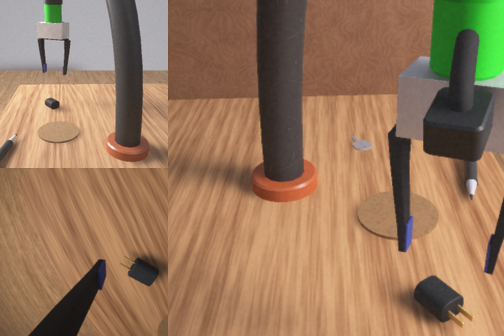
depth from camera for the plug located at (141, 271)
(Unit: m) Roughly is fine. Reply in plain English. The image puts the plug located at (141, 271) at a depth of 0.20 meters.
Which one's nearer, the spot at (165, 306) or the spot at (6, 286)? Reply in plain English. Of the spot at (165, 306) and the spot at (6, 286), the lower depth value goes to the spot at (165, 306).
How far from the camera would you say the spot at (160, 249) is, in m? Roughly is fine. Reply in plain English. Looking through the camera, the spot at (160, 249) is about 0.21 meters away.
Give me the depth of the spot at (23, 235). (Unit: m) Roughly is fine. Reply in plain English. The image puts the spot at (23, 235) at a depth of 1.39 meters.
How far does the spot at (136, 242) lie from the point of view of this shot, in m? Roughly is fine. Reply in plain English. From the look of it, the spot at (136, 242) is 0.22 meters from the camera.
